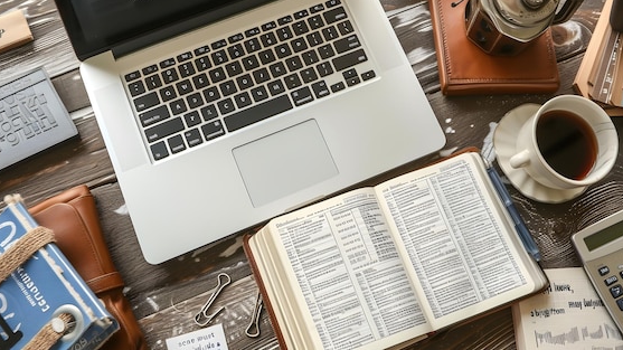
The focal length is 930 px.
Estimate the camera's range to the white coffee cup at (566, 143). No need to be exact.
1034 mm.
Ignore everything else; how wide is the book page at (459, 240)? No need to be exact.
121 mm.
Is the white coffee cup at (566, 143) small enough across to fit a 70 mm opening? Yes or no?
No.
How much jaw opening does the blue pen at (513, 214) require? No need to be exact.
9 mm.
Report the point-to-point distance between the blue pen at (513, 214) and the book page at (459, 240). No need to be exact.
68 mm.
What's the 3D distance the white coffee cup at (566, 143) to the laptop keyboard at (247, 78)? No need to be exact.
364 mm.
